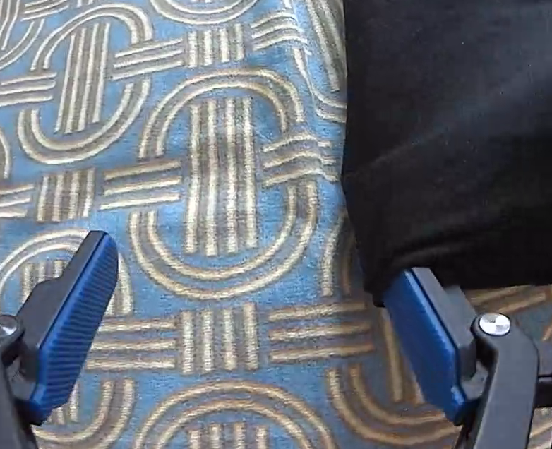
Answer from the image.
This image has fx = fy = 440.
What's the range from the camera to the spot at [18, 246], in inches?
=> About 5.9 inches.
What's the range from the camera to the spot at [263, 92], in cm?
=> About 16.3 centimeters.
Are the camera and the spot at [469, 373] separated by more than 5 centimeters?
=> Yes.
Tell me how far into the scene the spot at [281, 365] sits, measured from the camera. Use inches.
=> About 5.3 inches.
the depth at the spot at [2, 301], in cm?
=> About 14.3 centimeters.
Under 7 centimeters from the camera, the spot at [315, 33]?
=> No.
